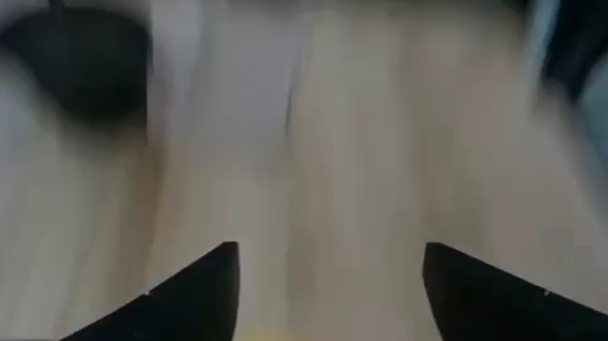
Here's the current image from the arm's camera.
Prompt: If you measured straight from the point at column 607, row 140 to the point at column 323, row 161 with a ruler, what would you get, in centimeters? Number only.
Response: 31.8

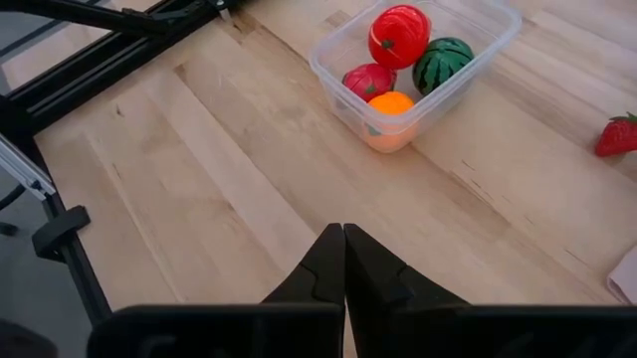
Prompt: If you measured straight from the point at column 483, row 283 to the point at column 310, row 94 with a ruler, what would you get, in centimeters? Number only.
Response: 27.0

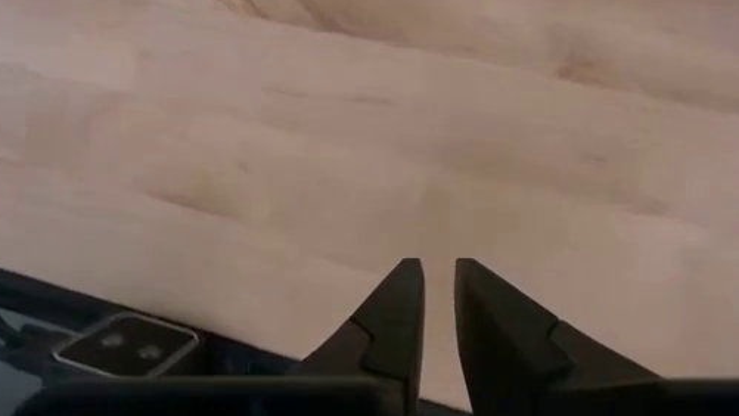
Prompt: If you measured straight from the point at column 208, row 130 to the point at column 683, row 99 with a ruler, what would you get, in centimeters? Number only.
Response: 20.6

